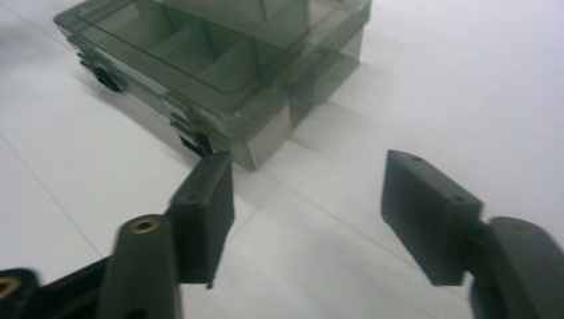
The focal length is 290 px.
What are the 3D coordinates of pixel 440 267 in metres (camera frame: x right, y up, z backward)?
(0.041, -0.028, -0.074)

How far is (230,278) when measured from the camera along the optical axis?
0.466 ft

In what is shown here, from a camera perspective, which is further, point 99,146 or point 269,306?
point 99,146

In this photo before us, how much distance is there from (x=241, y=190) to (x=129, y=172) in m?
0.079

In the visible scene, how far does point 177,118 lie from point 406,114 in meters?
0.141

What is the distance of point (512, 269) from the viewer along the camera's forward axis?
0.174ft

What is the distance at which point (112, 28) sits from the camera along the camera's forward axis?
24.6cm

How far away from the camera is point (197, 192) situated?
7.3cm

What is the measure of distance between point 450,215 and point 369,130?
116 mm

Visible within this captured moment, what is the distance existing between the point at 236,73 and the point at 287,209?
0.081 meters

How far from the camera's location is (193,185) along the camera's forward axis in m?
0.077

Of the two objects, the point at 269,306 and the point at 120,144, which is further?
the point at 120,144

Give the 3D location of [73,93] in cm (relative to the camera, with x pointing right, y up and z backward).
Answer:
(-17.8, 5.6, -24.6)

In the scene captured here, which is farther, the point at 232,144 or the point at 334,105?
the point at 334,105

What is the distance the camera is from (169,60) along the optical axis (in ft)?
0.566

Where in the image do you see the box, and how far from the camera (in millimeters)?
(220, 60), 167 millimeters

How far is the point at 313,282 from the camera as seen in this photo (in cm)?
13.6

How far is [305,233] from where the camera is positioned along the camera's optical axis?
0.150 meters
